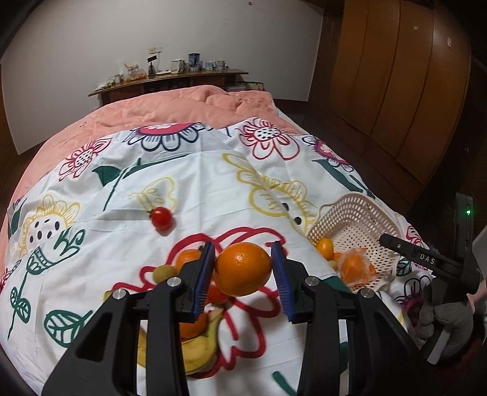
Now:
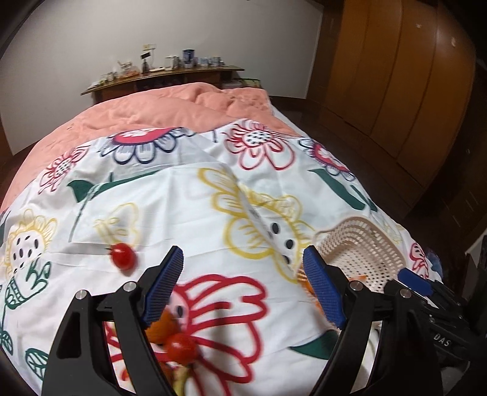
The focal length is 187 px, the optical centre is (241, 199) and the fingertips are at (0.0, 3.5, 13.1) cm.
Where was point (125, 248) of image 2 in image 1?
[164, 210]
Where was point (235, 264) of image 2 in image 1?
[259, 219]
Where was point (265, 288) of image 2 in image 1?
[283, 237]
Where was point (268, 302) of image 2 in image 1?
[286, 246]
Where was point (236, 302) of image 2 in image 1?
[262, 246]
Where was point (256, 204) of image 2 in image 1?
[268, 186]
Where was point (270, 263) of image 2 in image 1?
[286, 220]
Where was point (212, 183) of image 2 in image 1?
[235, 163]
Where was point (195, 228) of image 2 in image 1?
[225, 195]
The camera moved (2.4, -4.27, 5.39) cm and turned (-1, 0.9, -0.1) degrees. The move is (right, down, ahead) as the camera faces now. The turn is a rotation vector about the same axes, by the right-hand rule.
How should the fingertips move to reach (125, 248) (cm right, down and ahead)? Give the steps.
Same point in image 1: (164, 210)
Lens distortion: too large to triangulate
Depth ~ 16.7 cm
Right of the camera ~ -12.4 cm
Down from the camera ~ 5.2 cm
From the fingertips = (right, down, depth) - fingertips = (-12.4, 5.2, 16.7) - (0.0, 3.5, 13.1) = (-12.4, 1.7, 3.6) cm
Between the fingers? no
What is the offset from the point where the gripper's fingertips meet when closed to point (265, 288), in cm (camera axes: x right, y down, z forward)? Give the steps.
Same point in image 1: (283, 237)
Lens distortion: too large to triangulate
Depth ~ 16.0 cm
Right of the camera ~ 2.2 cm
Down from the camera ~ 8.3 cm
From the fingertips = (right, down, depth) - fingertips = (2.2, 8.3, 16.0) - (0.0, 3.5, 13.1) = (2.2, 4.8, 2.9) cm
Between the fingers? no
